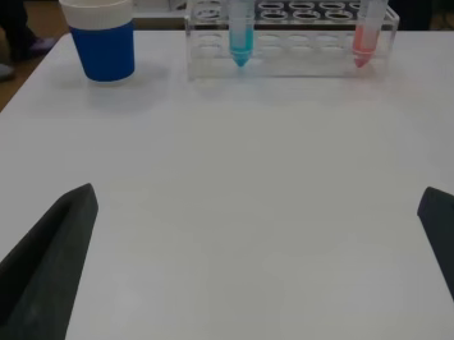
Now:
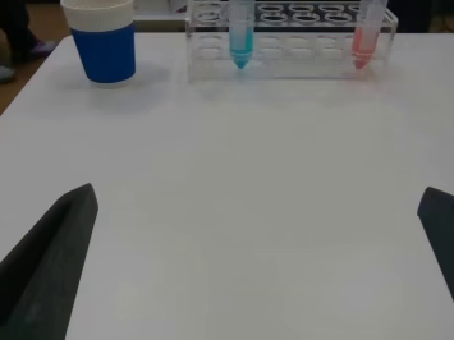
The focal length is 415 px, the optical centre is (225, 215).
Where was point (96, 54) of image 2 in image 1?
[95, 52]
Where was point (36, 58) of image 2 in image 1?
[35, 55]
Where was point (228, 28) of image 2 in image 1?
[228, 26]
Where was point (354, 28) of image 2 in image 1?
[355, 26]
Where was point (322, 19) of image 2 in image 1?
[323, 17]
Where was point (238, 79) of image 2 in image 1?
[238, 78]
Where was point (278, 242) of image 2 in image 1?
[278, 241]
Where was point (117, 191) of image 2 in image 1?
[116, 190]
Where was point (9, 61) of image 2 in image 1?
[8, 59]
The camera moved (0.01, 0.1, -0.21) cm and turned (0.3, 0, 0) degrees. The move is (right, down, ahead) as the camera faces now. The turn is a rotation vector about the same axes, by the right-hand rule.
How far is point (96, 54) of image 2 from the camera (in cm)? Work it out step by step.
Same point in image 1: (95, 52)
Lens distortion: small
With the camera's turn undone = (95, 52) rotated by (-0.3, 0, 0) degrees = (95, 55)
Parallax in x = 95 - 96 = -1 px, too small to triangulate
Depth ~ 45.0 cm
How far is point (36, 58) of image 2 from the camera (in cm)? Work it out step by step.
Same point in image 1: (35, 55)
Lens distortion: small
With the camera's turn undone = (35, 55) rotated by (-0.3, 0, 0) degrees = (35, 57)
Parallax in x = 35 - 36 = -1 px, too small to triangulate
Depth ~ 230.6 cm
